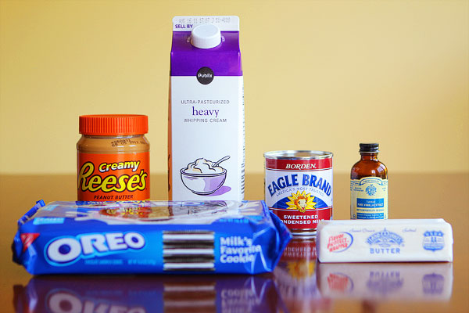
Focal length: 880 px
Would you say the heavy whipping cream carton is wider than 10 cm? Nope
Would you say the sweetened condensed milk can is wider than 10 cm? Nope
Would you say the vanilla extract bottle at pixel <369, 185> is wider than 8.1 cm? Nope
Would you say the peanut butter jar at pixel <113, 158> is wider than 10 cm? Nope
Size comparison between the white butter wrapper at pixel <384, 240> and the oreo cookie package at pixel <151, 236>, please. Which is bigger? The oreo cookie package
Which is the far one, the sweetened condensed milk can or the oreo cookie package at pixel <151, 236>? The sweetened condensed milk can
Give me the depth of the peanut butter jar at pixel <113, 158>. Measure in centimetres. 92.6 cm
